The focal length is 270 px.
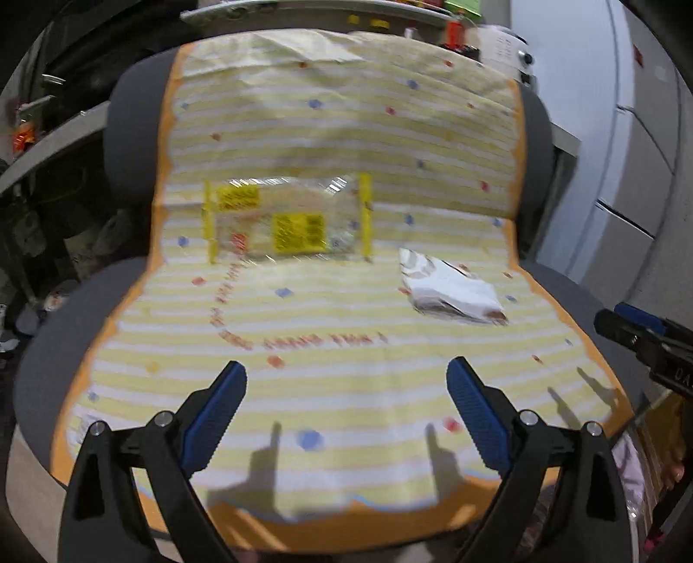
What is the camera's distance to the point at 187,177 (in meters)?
0.305

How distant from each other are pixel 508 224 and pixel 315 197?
1.110 feet

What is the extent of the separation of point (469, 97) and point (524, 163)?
15.3cm

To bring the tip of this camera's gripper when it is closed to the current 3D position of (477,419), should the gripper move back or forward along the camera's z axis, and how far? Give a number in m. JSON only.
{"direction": "back", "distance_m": 0.050}

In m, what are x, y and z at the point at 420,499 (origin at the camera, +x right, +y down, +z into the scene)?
(0.045, 0.126, 0.121)

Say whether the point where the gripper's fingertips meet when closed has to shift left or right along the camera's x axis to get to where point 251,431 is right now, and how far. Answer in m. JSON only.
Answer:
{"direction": "left", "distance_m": 0.062}

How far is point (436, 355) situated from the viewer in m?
0.216

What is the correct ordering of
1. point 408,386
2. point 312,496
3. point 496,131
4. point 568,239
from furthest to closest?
point 568,239 > point 496,131 > point 408,386 > point 312,496

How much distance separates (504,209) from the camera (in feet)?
1.282

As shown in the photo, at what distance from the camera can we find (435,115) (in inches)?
11.88

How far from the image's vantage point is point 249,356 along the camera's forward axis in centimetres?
20.3

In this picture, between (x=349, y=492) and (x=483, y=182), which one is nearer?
(x=349, y=492)

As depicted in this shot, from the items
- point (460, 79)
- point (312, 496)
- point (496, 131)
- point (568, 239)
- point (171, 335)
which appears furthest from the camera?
point (568, 239)

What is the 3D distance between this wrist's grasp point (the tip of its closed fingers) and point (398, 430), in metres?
0.073

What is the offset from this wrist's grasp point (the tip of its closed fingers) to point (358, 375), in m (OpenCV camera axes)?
(0.010, 0.028, 0.063)

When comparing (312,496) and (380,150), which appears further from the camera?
(380,150)

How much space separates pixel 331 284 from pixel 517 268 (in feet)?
1.064

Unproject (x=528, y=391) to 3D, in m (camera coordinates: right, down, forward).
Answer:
(0.165, 0.089, 0.188)

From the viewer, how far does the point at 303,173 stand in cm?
31.8

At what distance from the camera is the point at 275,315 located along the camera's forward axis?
9.67 inches

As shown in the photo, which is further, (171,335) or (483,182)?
(483,182)

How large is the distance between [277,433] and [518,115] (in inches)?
21.90

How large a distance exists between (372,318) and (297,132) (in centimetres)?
25.0

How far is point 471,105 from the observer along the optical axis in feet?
0.999

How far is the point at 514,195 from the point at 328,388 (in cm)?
43.7

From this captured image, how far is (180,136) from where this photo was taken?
28.1cm

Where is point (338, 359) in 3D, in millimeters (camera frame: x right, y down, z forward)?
(-6, 53, 205)
